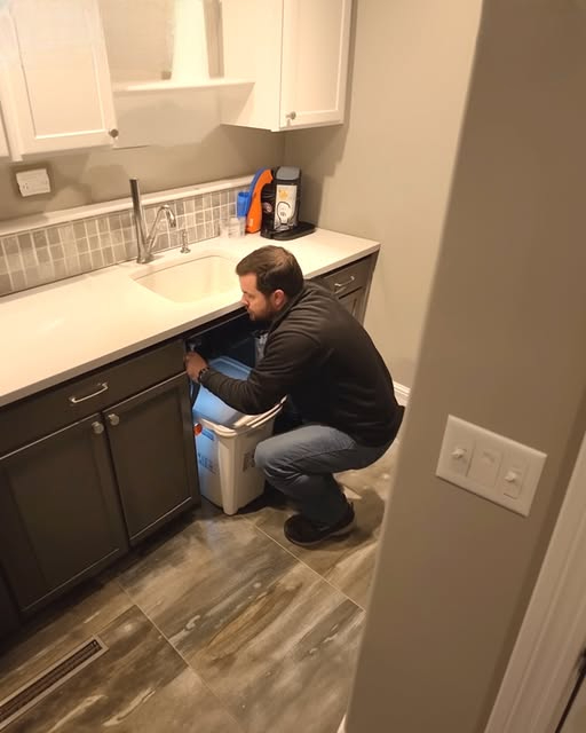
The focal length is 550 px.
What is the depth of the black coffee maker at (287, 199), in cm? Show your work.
Edges: (287, 166), (287, 240)
Real span ≈ 35.0 cm
Span in pixels = 240 − 166 = 74 px
Depth = focal length × real span ÷ span in pixels = 550 × 35.0 ÷ 74 = 260.1 cm
